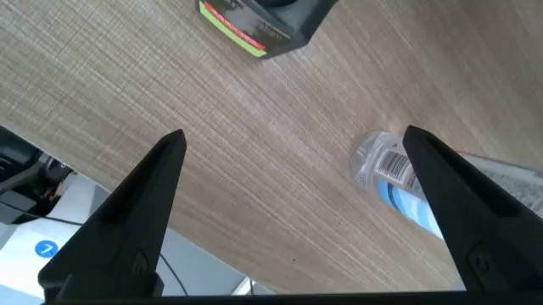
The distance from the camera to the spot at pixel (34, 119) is 7.6 inches.
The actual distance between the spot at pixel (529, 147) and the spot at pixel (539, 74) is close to 3.2 inches.
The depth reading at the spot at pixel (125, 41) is 7.6 inches.
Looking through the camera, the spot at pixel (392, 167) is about 8.2 inches away.
